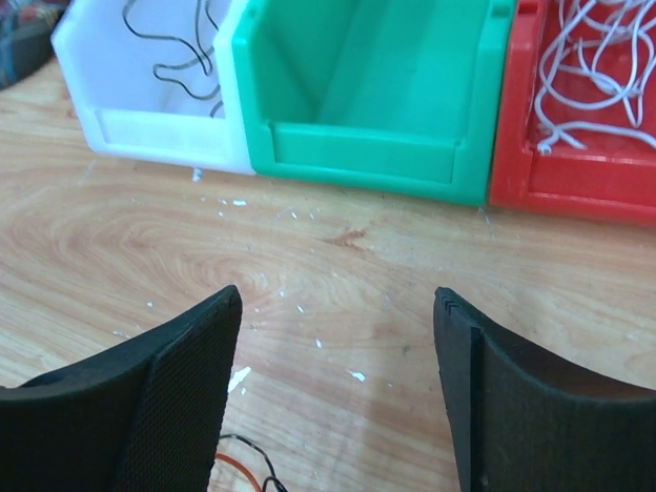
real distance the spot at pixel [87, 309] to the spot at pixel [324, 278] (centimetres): 15.4
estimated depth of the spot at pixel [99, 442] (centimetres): 6.9
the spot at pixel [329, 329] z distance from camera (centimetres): 22.8
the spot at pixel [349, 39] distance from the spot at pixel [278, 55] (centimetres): 8.3
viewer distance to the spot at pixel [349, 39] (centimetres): 28.7
